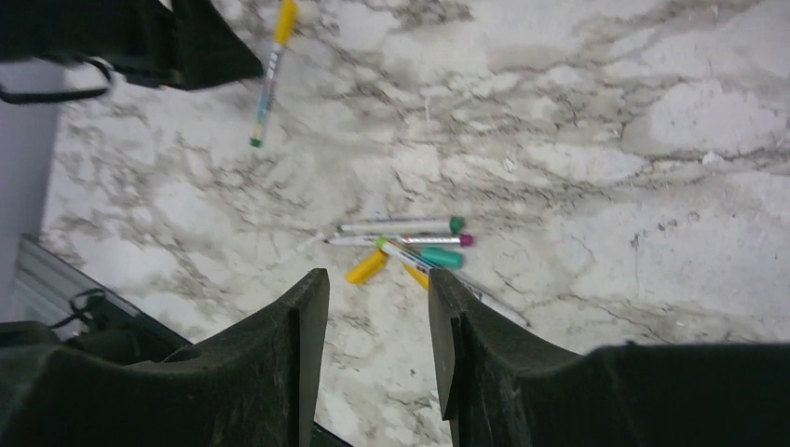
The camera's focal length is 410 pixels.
Suppose the robot picks up the teal cap at column 445, row 258, then the yellow cap at column 280, row 28. Which way does its hand move between the picks, right or left?
Left
For someone opposite the camera, to bring the yellow cap at column 280, row 28 closer to the teal cap at column 445, row 258, should I say move it to your left or right?
Left
